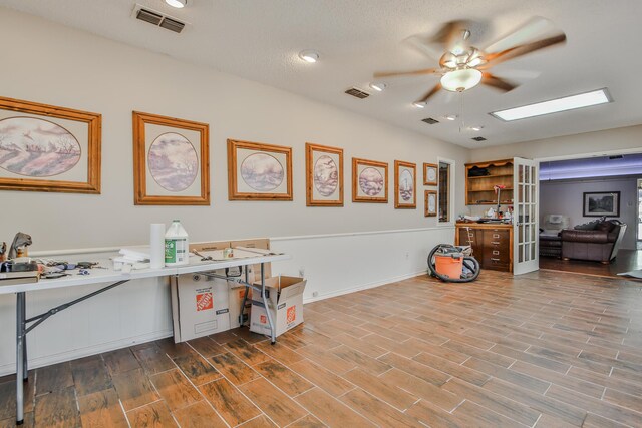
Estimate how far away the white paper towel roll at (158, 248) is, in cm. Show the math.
Endpoints: (157, 223), (156, 268)
True span: about 30.1 cm
Apparent span = sqrt((157 - 156)^2 + (268 - 223)^2) = 45 px
Focal length: about 320 px
Distance = focal length * true span / apparent span = 320 * 30.1 / 45 = 214.0 cm
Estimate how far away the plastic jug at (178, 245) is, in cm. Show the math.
Endpoints: (176, 219), (176, 265)
True span: about 31.4 cm
Apparent span = 265 - 219 = 46 px
Distance = focal length * true span / apparent span = 320 * 31.4 / 46 = 218.4 cm
